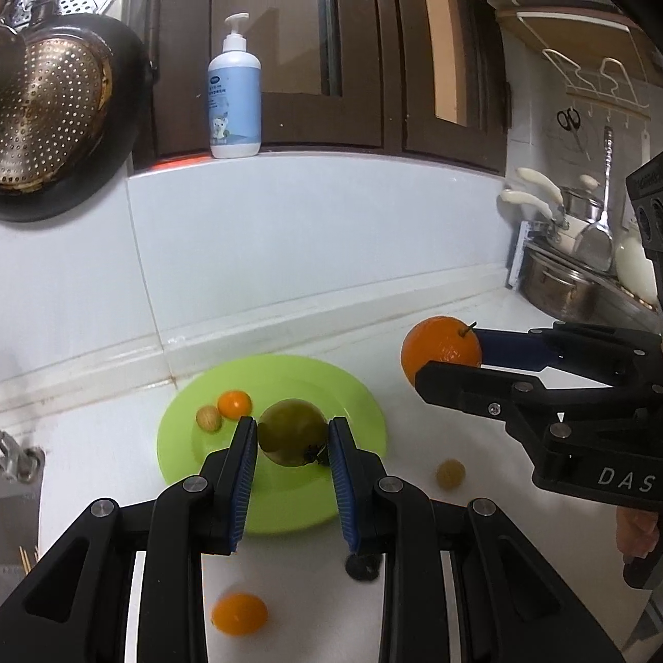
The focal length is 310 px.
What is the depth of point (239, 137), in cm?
28.1
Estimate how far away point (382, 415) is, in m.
0.292
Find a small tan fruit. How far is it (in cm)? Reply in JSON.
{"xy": [208, 418], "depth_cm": 29.0}
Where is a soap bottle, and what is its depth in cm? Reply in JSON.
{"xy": [235, 91], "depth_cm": 24.5}
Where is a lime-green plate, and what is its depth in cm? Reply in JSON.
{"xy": [357, 398], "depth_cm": 31.7}
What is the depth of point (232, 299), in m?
0.372
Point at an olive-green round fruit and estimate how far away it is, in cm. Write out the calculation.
Location: (290, 431)
Edges: (292, 398), (292, 467)
Size in pixels = 467 − 398 = 69 px
Actual size ≈ 2.7 cm
Distance from the camera = focal length × actual size ÷ size in pixels = 310 × 2.7 ÷ 69 = 12.1 cm
